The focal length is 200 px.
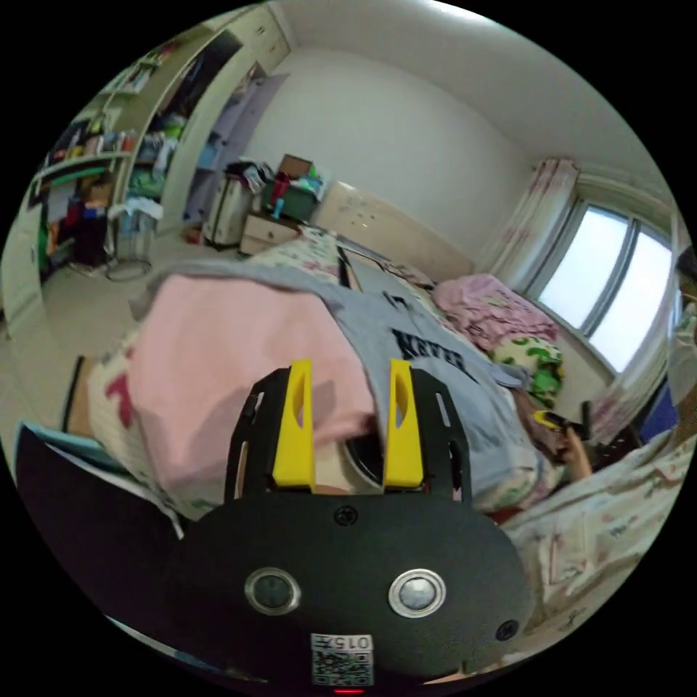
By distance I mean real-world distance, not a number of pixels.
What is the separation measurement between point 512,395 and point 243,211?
2884 mm

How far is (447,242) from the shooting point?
2.253m

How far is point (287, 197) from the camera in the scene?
1.684 metres

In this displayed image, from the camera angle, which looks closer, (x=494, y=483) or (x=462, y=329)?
(x=494, y=483)

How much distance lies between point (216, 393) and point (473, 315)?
5.024 ft

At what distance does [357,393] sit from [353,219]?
249.6cm

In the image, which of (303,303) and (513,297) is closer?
(303,303)

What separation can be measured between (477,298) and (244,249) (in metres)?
2.254

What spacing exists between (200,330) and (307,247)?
4.141 feet

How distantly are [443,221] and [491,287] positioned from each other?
1.211 meters

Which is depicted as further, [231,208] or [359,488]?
[231,208]

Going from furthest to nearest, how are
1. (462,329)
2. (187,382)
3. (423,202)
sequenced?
(423,202) > (462,329) > (187,382)

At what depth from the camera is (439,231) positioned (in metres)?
2.186

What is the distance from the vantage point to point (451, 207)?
199.5 centimetres

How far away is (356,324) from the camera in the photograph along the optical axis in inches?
21.06

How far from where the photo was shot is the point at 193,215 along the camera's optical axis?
1903 millimetres

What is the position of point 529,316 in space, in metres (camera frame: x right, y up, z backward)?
(1.366, 0.295, -1.186)

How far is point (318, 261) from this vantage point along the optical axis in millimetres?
1065

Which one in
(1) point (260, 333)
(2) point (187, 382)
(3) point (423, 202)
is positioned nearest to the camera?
(2) point (187, 382)

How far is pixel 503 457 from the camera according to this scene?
0.397 meters

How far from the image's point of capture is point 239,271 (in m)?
0.407

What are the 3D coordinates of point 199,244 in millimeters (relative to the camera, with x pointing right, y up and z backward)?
(-1776, 1302, -1788)

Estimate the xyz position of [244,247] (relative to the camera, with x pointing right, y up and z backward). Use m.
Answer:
(-1.093, 1.110, -1.759)
